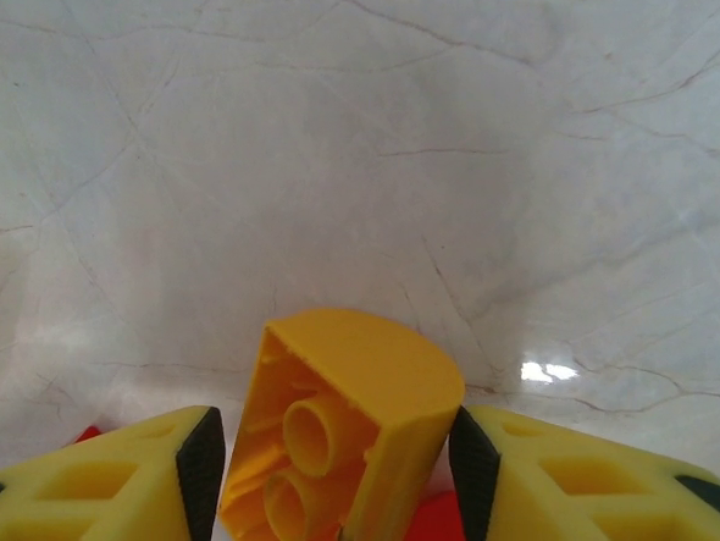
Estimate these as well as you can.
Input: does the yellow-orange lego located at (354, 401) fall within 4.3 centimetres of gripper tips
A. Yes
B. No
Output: A
